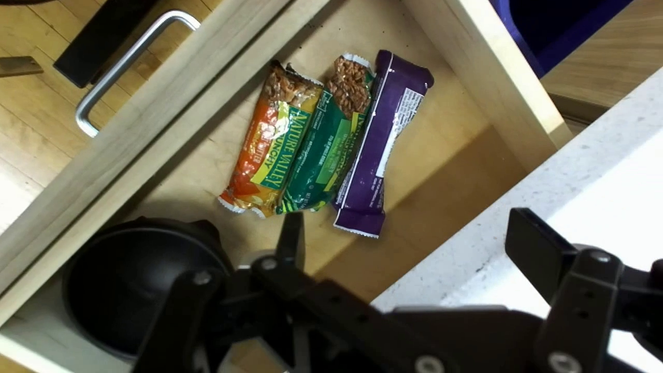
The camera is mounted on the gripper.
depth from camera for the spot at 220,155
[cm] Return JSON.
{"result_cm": 30.8}
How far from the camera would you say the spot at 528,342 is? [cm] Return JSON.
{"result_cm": 8.3}
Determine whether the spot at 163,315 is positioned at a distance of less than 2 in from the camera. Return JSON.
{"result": false}
